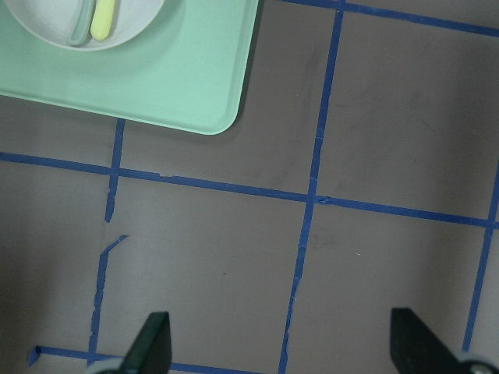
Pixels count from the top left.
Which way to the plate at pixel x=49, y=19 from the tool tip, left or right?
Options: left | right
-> left
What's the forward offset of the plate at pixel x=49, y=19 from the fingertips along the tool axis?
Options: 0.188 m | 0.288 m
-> 0.288 m
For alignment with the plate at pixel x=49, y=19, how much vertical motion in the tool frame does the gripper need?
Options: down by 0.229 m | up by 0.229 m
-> up by 0.229 m
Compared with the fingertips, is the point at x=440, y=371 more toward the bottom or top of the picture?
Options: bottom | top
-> bottom
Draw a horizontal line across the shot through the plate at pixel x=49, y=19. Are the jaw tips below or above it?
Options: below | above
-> below
